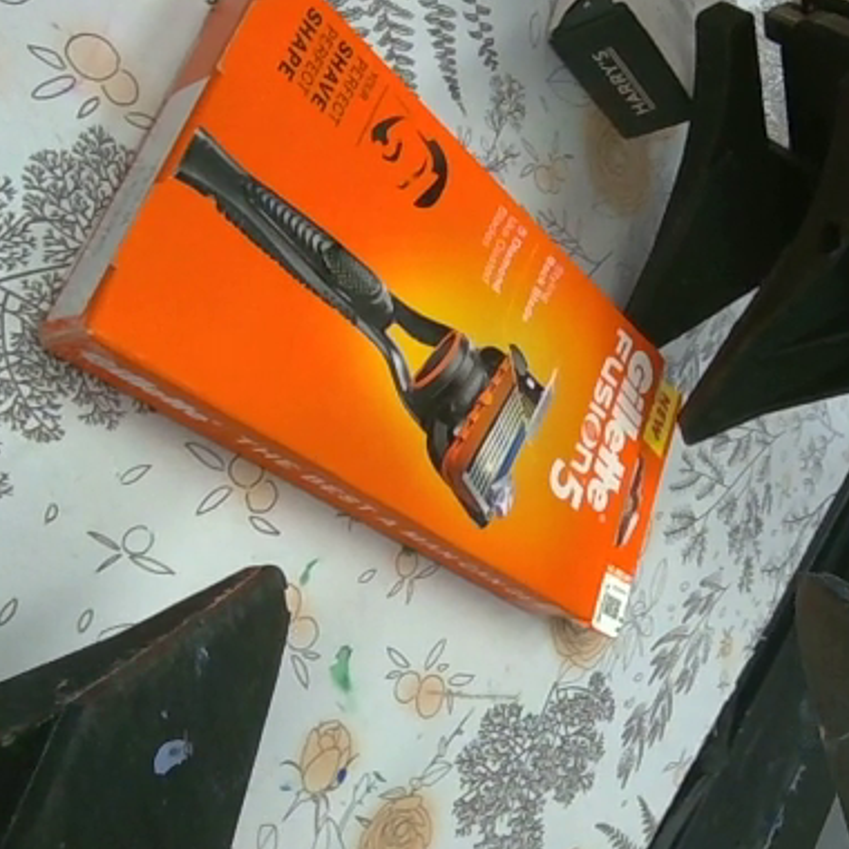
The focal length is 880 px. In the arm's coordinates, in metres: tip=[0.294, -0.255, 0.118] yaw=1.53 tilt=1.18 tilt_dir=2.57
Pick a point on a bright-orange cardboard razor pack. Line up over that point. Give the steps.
Bright-orange cardboard razor pack: pixel (304, 275)
Spot straight below the gripper: (228, 569)
Offset right in the picture ≈ 0.002 m
Offset up in the picture ≈ 0.068 m
Picture right, in the arm's axes = (cos(yaw), sin(yaw)) = (cos(1.53), sin(1.53)) = (0.041, 0.999)
Picture up, in the arm's axes = (-sin(yaw), cos(yaw)) = (-0.999, 0.041)
Move = offset right · picture right + offset up · picture up = 0.002 · (0.041, 0.999) + 0.068 · (-0.999, 0.041) = (-0.068, 0.005) m
New position = tip + move = (0.294, -0.255) + (-0.068, 0.005) = (0.226, -0.250) m
Distance to move = √((-0.068)² + 0.005²) = 0.068 m
Lined up already (within 0.02 m)? 0.068 ≥ 0.02, so no
